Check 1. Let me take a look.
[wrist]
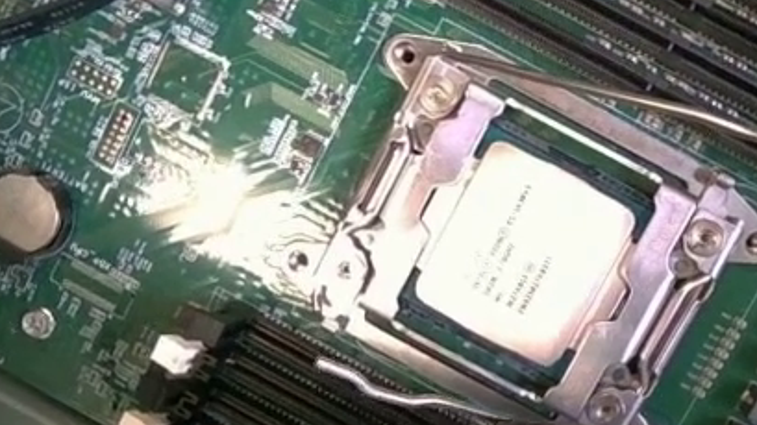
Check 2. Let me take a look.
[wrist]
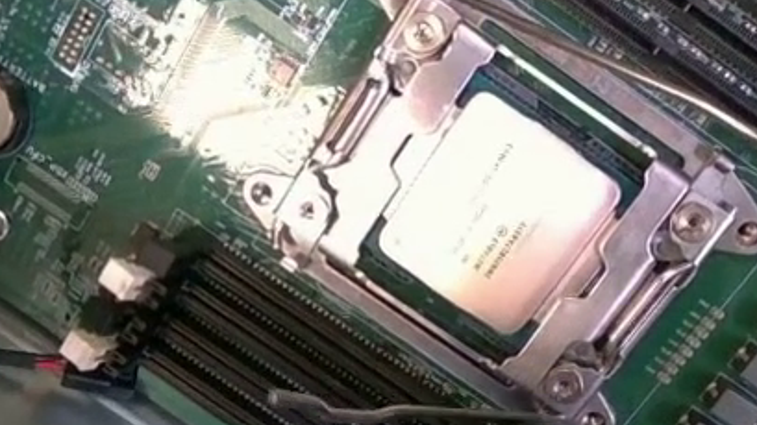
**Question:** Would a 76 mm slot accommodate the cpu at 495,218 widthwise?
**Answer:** yes

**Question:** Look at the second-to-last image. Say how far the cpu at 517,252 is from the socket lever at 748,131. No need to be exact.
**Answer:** 59 mm

